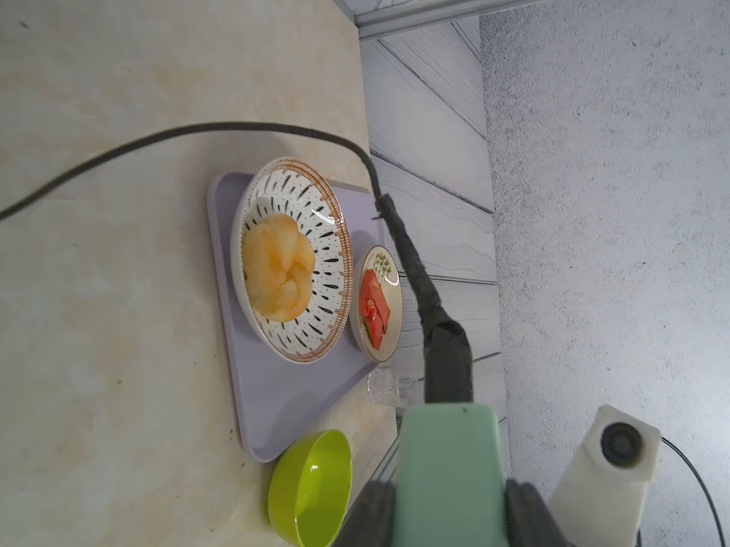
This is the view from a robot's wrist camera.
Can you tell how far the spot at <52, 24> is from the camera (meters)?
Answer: About 0.280 m
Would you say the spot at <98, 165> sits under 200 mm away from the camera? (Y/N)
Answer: N
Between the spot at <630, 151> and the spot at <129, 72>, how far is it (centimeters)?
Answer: About 67.1 cm
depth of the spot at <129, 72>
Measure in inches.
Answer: About 12.7 in
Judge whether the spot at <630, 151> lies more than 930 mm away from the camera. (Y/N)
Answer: N
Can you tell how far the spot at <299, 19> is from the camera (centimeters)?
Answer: About 53.3 cm
